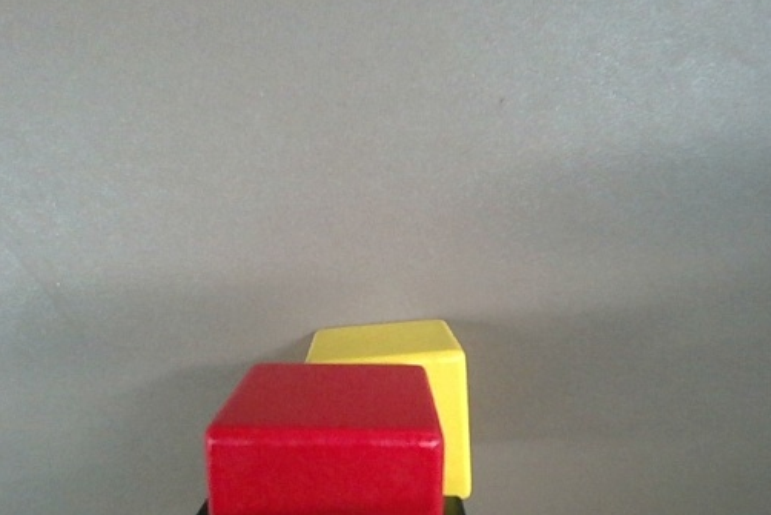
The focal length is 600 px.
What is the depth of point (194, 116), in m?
0.216
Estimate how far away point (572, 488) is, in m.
0.246
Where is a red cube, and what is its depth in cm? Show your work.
Position in the image: (326, 454)
Edge pixels: (209, 499), (441, 499)
Size in pixels = 441 − 209 = 232 px
True size ≈ 4.8 cm
Depth = focal length × true size / size in pixels = 600 × 4.8 / 232 = 12.4 cm
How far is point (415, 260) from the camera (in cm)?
22.7
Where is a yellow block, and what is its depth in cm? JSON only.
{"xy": [424, 343], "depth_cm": 20.4}
